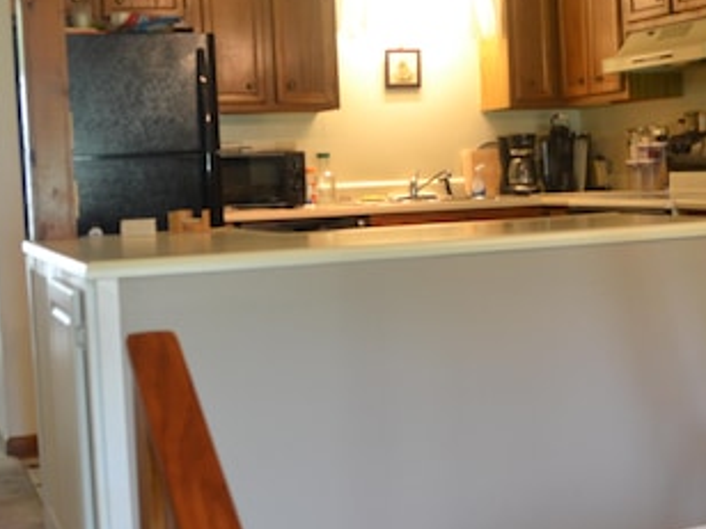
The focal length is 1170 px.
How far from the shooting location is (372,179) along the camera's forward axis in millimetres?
5993

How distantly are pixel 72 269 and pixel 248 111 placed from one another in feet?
9.84

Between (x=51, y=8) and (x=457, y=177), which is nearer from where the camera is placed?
(x=51, y=8)

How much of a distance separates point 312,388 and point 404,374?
0.23 m

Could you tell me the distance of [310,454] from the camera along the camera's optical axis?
8.69ft

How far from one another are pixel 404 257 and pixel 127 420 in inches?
28.4

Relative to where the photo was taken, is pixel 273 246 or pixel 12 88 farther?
pixel 12 88

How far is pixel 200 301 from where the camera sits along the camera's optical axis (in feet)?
8.36

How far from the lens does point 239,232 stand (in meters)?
3.21

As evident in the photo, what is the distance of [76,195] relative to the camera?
3739 millimetres

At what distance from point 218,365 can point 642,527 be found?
3.99 ft

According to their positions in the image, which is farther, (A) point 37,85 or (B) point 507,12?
(B) point 507,12

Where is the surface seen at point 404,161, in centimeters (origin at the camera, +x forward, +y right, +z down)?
(605, 27, -54)

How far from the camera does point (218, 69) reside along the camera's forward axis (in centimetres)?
541

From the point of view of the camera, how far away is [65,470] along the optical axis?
9.72 ft

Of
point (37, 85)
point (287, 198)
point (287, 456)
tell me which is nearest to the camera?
point (287, 456)

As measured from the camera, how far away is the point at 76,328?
257 centimetres

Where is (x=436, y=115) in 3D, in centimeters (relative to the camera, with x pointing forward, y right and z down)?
(612, 44, -78)

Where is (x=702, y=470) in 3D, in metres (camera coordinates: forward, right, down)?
(3.06, 0.93, 0.55)

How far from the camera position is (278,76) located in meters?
5.52

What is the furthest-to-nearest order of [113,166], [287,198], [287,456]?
[287,198]
[113,166]
[287,456]

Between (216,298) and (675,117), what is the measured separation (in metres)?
3.57

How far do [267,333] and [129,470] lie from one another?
415 millimetres
